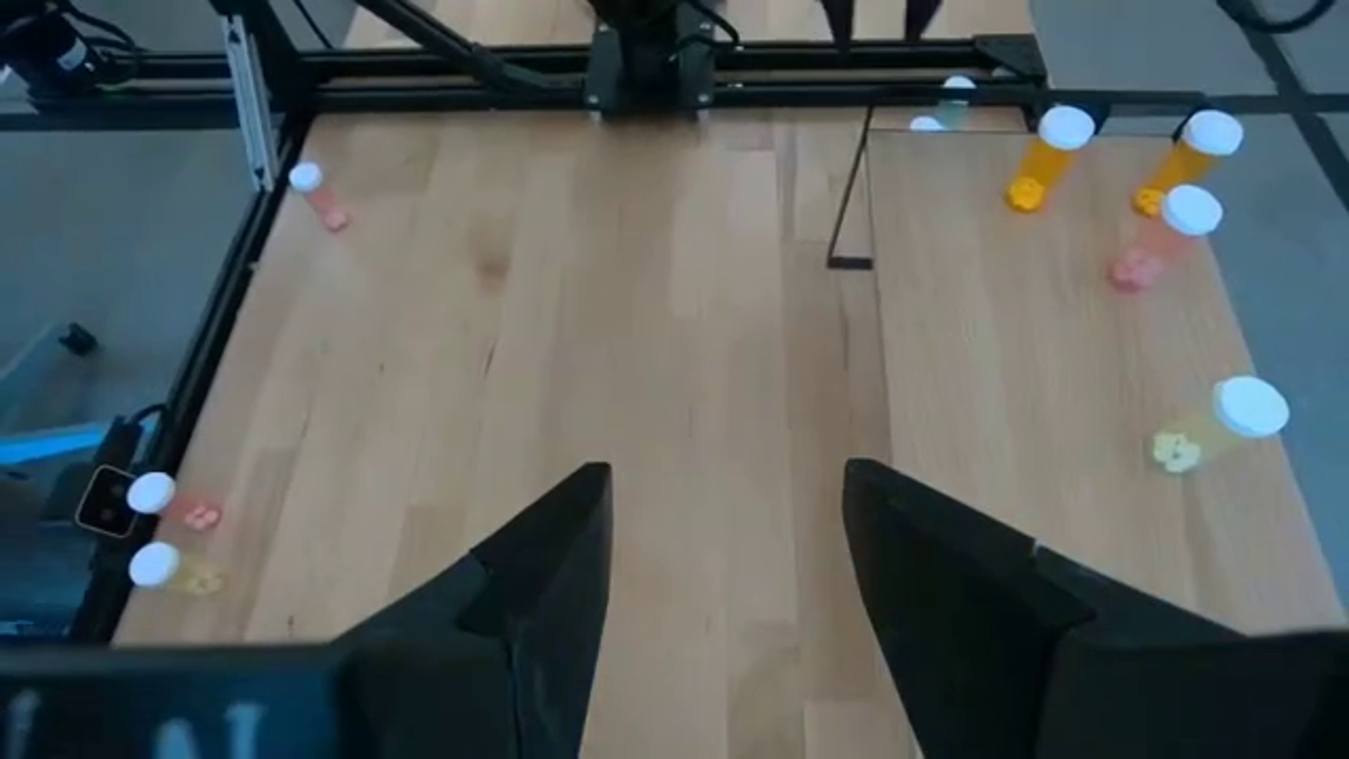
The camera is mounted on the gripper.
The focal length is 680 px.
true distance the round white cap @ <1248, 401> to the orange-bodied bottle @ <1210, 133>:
16.5 centimeters
